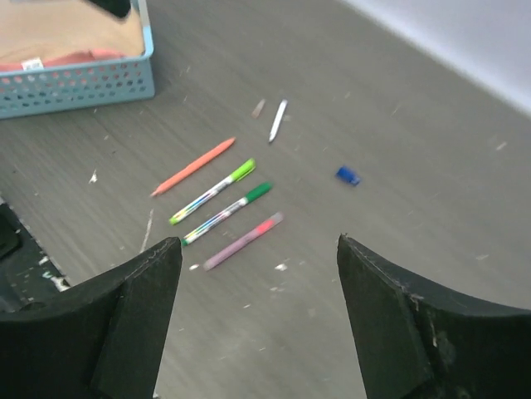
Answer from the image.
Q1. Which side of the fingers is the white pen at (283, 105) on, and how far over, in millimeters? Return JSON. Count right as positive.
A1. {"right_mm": 37}

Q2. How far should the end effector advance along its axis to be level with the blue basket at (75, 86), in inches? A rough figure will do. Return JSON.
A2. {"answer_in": 13}

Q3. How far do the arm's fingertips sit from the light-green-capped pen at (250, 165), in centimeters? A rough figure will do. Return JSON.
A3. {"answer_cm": 32}

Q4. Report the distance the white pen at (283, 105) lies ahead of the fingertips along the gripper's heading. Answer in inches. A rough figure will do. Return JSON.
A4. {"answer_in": 15}

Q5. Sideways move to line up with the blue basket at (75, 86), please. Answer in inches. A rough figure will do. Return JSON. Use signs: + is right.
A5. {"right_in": -10}

